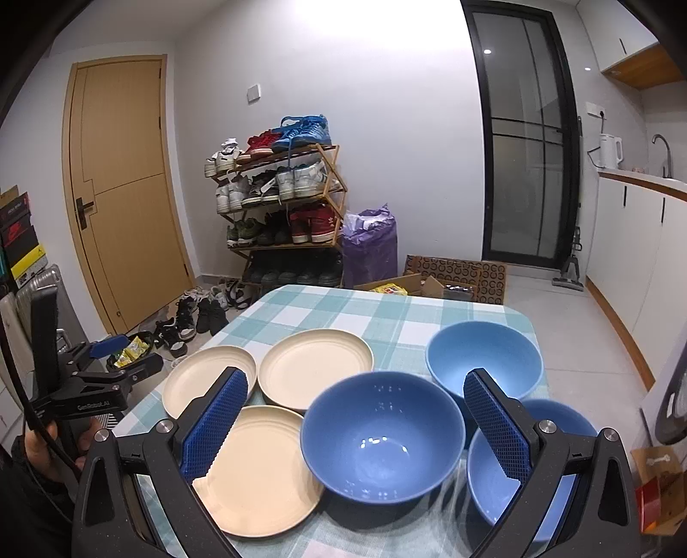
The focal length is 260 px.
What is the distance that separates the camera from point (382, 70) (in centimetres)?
86.7

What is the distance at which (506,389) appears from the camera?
328 millimetres

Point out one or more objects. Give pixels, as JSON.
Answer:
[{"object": "wooden door", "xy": [123, 189]}]

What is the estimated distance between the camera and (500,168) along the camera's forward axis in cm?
140.8

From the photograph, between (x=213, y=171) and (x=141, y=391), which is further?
(x=213, y=171)

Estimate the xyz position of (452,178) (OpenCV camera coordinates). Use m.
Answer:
(0.425, -0.516, 1.022)

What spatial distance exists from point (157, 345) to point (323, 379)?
4.460 ft

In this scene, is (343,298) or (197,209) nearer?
(343,298)

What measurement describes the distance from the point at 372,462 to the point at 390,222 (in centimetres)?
89.7

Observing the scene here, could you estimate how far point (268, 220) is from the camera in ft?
4.188

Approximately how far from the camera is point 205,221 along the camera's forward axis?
68.59 inches

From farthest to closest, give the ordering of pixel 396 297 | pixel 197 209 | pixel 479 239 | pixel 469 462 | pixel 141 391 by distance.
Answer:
pixel 197 209
pixel 479 239
pixel 141 391
pixel 396 297
pixel 469 462

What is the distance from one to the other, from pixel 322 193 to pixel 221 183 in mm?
590

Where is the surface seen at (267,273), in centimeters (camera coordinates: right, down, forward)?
(-46.9, -12.1, 134.5)

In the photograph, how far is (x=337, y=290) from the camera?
0.708m

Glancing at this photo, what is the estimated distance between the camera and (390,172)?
1110mm

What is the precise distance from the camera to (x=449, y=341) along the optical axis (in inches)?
15.02

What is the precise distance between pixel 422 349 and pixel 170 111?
241.4cm
